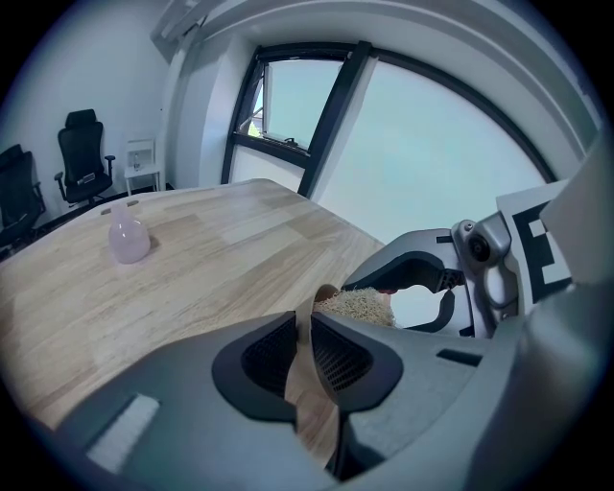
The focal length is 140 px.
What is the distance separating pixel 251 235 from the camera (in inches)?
13.39

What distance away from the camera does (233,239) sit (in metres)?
0.30

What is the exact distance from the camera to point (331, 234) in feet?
1.61

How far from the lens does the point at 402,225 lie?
32.08 inches

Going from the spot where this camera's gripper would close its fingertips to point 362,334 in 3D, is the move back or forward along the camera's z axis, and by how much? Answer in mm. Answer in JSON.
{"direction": "back", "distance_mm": 48}

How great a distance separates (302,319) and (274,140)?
4.970ft

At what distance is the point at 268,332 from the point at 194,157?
164.5cm

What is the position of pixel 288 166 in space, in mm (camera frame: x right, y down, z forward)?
(-124, -576, 1021)

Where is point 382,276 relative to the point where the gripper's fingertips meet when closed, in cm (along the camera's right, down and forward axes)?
(6.0, -2.3, 0.6)

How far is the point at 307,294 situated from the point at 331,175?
0.89 m

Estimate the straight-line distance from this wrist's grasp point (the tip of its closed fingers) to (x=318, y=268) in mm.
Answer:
218

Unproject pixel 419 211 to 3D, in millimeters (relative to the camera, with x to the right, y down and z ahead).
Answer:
(697, -186, 732)

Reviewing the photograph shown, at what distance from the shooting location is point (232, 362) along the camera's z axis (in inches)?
1.69

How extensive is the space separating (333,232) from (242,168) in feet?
4.08

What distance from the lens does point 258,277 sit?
25.1 centimetres

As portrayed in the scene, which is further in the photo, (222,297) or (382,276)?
(222,297)

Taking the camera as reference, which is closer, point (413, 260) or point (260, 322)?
point (260, 322)

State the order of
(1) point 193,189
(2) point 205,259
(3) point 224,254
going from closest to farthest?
(2) point 205,259 < (3) point 224,254 < (1) point 193,189

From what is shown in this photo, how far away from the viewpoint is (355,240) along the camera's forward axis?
527 millimetres

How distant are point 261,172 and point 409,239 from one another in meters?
1.31

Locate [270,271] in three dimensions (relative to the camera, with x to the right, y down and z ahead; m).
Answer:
(-0.067, 0.058, 0.272)

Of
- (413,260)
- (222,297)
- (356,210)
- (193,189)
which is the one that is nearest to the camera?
(413,260)

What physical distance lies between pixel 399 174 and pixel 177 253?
103.4 cm

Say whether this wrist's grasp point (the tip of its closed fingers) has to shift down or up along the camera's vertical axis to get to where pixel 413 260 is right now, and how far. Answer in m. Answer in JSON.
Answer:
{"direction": "up", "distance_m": 0.038}

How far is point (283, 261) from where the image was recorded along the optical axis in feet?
1.01

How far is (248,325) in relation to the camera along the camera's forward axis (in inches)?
2.98

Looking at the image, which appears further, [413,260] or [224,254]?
[224,254]
